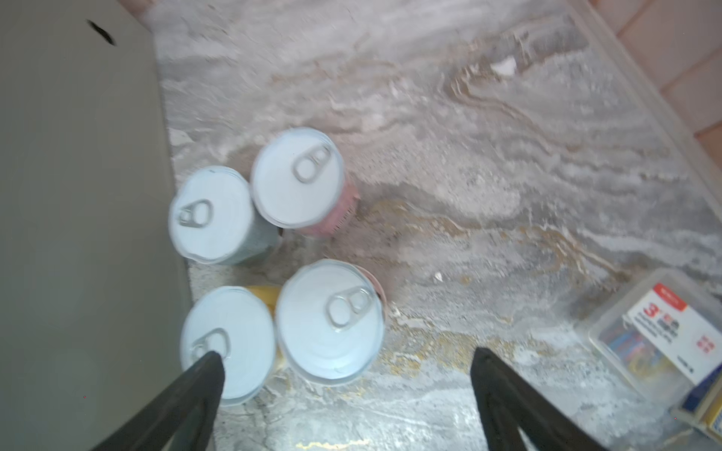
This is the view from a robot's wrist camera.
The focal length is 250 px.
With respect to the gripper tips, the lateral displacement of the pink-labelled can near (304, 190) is 27 millimetres left.
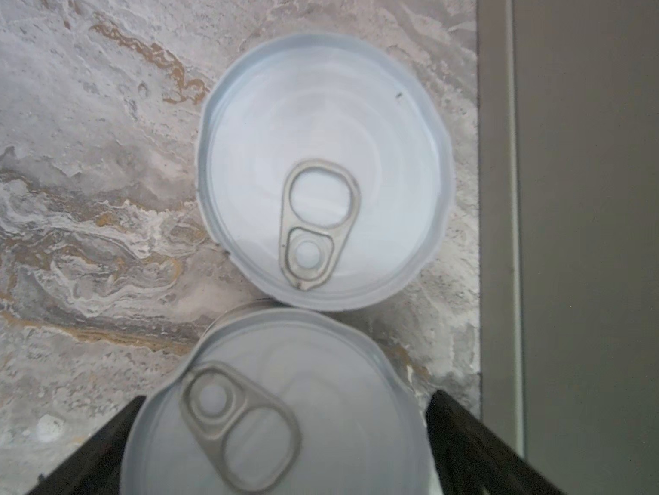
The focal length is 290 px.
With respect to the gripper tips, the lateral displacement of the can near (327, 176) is 12 millimetres right.
